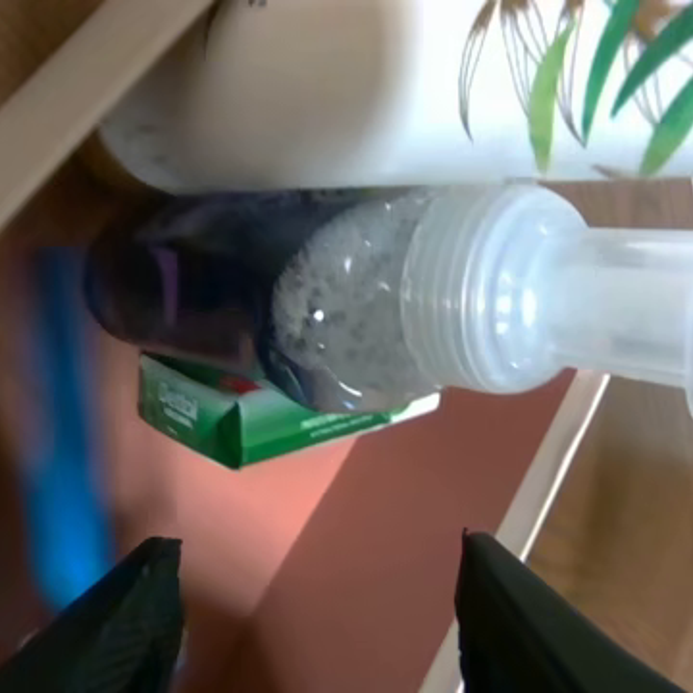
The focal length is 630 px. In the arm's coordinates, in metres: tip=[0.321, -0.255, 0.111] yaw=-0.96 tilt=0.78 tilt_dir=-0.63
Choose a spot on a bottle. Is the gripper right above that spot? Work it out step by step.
Bottle: at (401, 295)
Spot straight below the gripper: (22, 395)
Error right in the picture: about 0.035 m
Error up in the picture: about 0.038 m
Picture right, in the arm's axes = (cos(yaw), sin(yaw)) = (cos(-0.96), sin(-0.96)) = (0.574, -0.819)
Picture up, in the arm's axes = (-sin(yaw), cos(yaw)) = (0.819, 0.574)
Move = error right * picture right + error up * picture up = 0.035 * (0.574, -0.819) + 0.038 * (0.819, 0.574) = (0.051, -0.007) m
Target = tip + move = (0.321, -0.255) + (0.051, -0.007) = (0.372, -0.262) m
Distance to move = sqrt(0.051^2 + (-0.007)^2) = 0.051 m
Lined up (within 0.02 m)? 0.051 >= 0.02, so no
